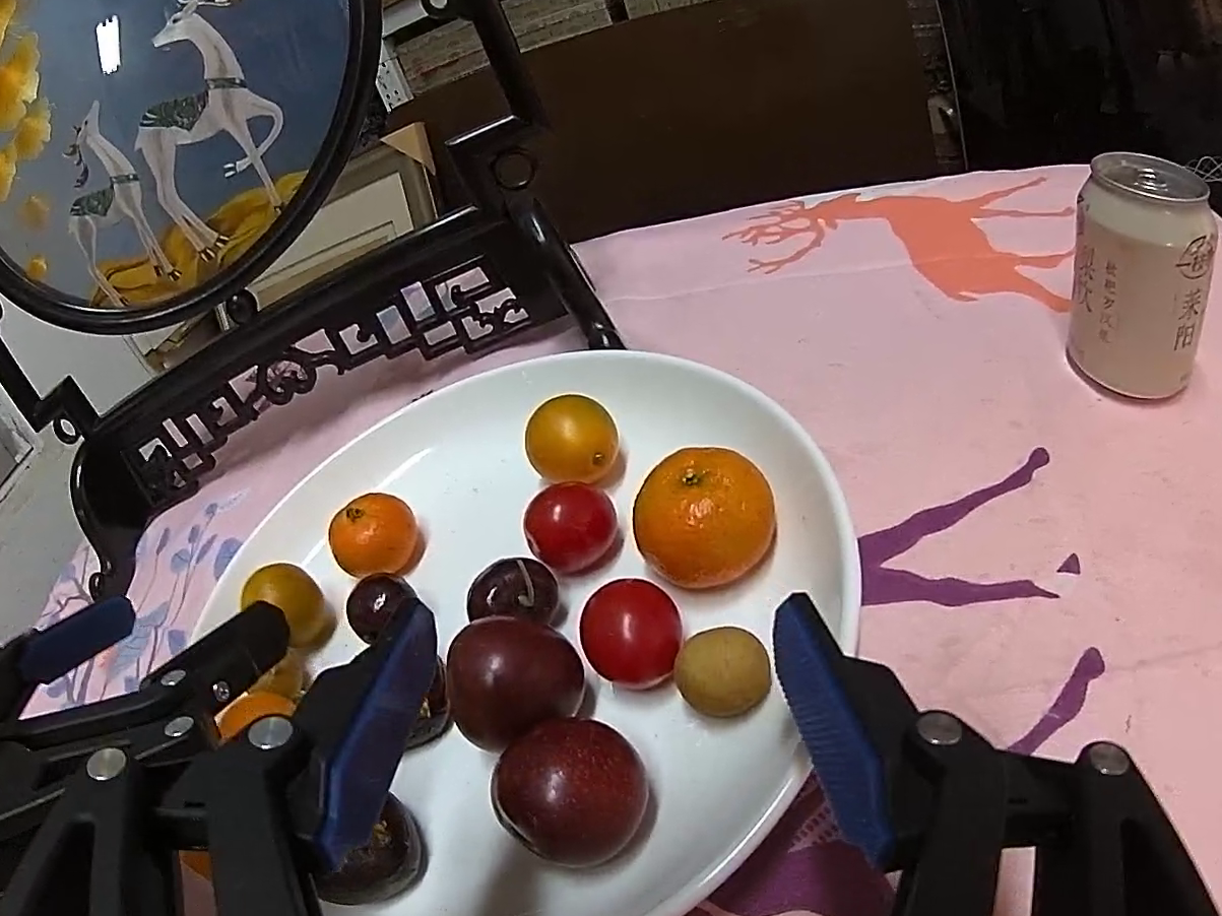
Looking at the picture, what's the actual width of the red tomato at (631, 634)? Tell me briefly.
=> About 28 mm.
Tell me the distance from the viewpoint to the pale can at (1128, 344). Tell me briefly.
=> Roughly 179 mm.
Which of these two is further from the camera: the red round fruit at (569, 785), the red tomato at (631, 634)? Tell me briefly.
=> The red tomato, by depth.
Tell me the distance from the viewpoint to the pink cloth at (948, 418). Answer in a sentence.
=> It's about 221 mm away.
